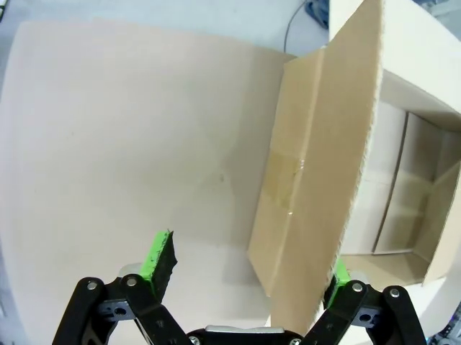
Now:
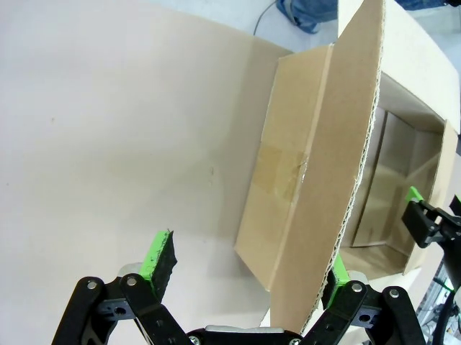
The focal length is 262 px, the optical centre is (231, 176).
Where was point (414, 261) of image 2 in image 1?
[437, 269]
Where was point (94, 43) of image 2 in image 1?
[105, 65]
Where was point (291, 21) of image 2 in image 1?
[321, 25]
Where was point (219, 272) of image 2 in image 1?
[233, 279]
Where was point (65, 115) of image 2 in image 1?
[83, 131]
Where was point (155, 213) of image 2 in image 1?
[169, 221]
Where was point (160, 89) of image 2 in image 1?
[168, 104]
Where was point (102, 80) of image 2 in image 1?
[114, 98]
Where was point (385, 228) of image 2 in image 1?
[412, 236]
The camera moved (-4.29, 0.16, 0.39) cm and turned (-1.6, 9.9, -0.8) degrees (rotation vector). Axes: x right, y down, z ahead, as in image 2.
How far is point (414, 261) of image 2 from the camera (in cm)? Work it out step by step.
In image 1: (437, 269)
Lens distortion: too large to triangulate
Depth by eye ≈ 34.4 cm
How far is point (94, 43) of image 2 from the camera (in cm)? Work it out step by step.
In image 1: (105, 65)
Lens distortion: too large to triangulate
Depth by eye ≈ 22.6 cm
